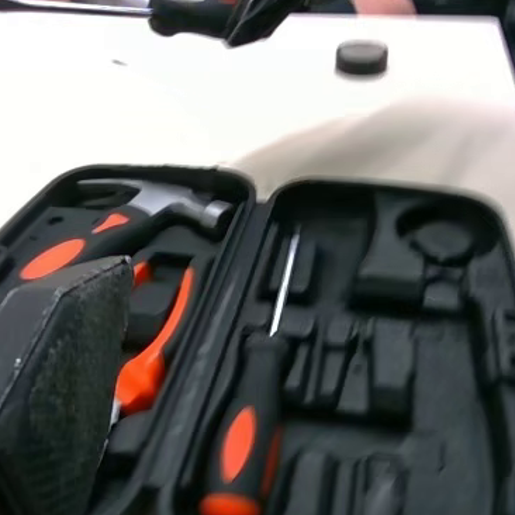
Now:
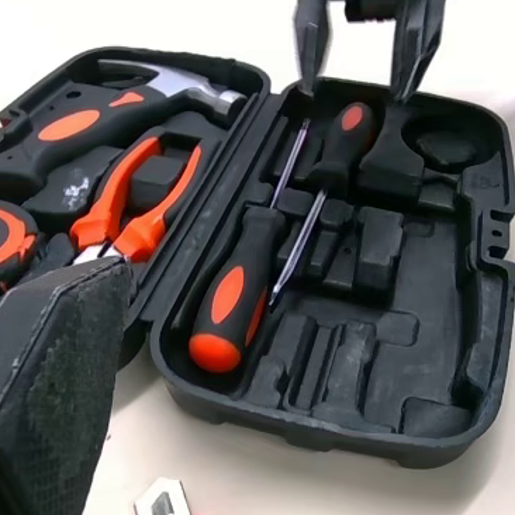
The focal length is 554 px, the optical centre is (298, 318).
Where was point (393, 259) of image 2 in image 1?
[408, 375]
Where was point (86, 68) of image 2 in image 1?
[66, 190]
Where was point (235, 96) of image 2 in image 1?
[222, 207]
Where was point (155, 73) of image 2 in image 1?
[137, 190]
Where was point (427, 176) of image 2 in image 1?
[428, 274]
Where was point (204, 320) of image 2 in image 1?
[215, 475]
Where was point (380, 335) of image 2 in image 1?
[405, 463]
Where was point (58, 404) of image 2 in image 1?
on the gripper
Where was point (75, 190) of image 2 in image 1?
hidden
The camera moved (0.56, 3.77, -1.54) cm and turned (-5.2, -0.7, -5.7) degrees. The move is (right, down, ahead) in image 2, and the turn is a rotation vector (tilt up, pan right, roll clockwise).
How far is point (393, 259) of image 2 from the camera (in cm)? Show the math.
In image 1: (408, 375)
Lens distortion: small
Without the rotation = (408, 375) rotated by (5.2, 0.7, 5.7) degrees = (411, 336)
Disparity in y = 336 - 259 = 77 px
Pixels from centre = 336 - 318 = 18 px
Depth = (focal length * move down - pixels from centre * move ahead) / disparity = (554 * 3.77 - 18 * (-1.54)) / 77 = (2088.58 - (-27.72)) / 77 = 2116.3 / 77 = 27.5 cm
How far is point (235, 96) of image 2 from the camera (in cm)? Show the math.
In image 1: (222, 207)
Lens distortion: small
Without the rotation = (222, 207) rotated by (5.2, 0.7, 5.7) degrees = (241, 147)
Disparity in y = 147 - 96 = 51 px
Pixels from centre = 147 - 318 = -171 px
Depth = (focal length * move down - pixels from centre * move ahead) / disparity = (554 * 3.77 - (-171) * (-1.54)) / 51 = (2088.58 - 263.34) / 51 = 1825.24 / 51 = 35.8 cm
